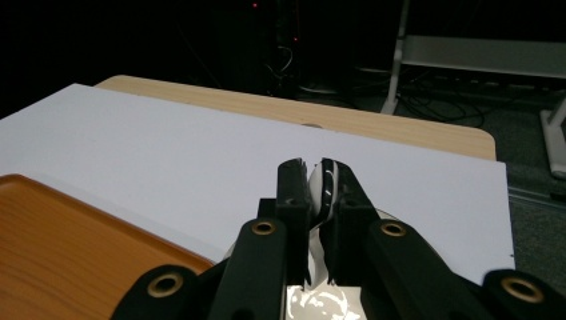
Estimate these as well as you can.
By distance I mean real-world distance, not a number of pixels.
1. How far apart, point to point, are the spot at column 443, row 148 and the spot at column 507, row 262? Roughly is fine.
0.18 m
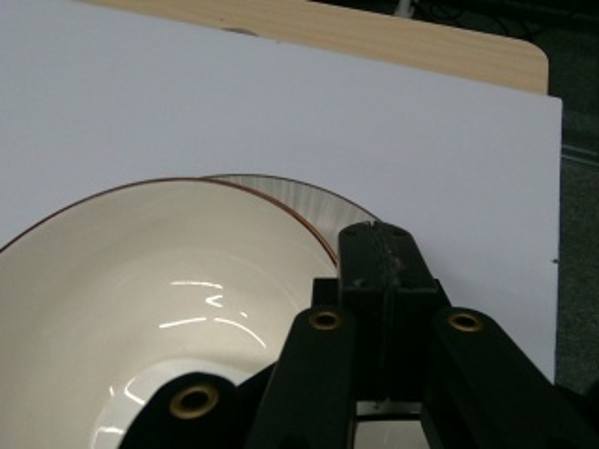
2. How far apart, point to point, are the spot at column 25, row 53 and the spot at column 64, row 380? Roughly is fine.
0.27 m
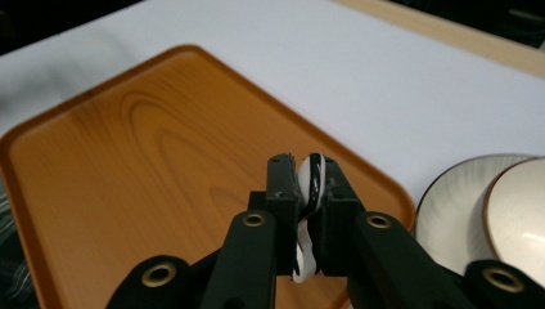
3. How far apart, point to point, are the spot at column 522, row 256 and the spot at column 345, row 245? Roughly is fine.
0.14 m
